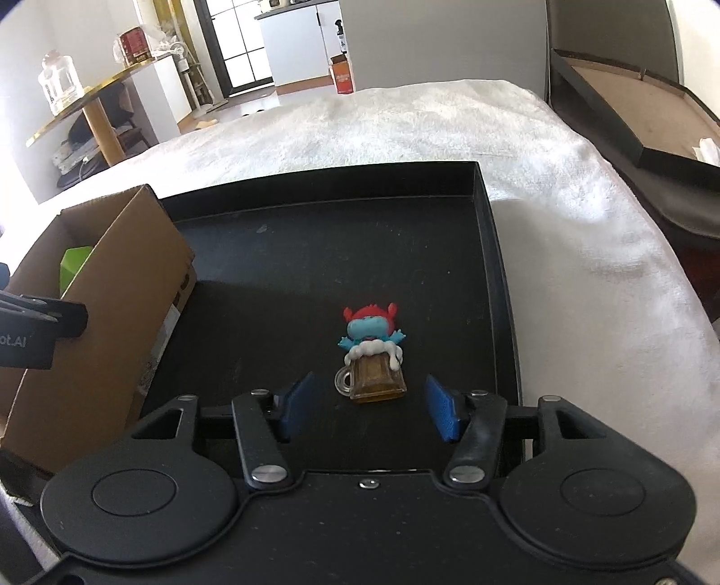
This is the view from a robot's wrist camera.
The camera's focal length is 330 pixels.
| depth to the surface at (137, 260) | 17 centimeters. |
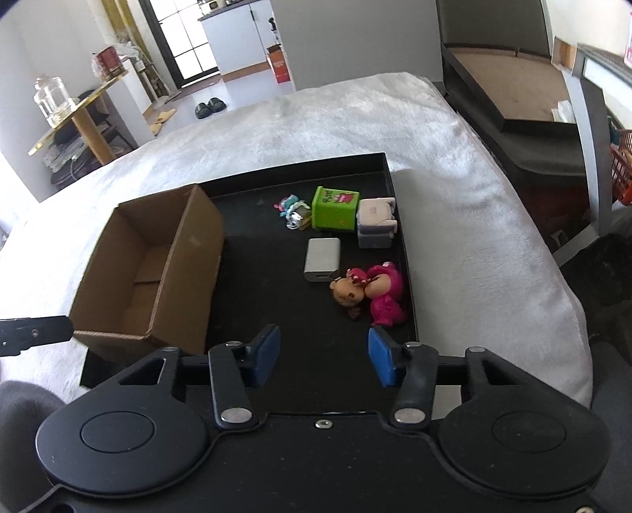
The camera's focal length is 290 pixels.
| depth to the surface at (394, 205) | 31 centimeters. |
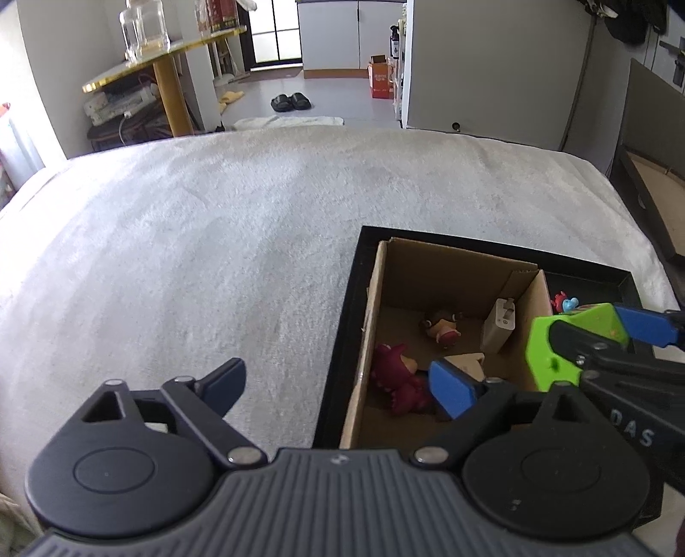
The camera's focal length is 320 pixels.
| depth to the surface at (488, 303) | 29 centimeters. |
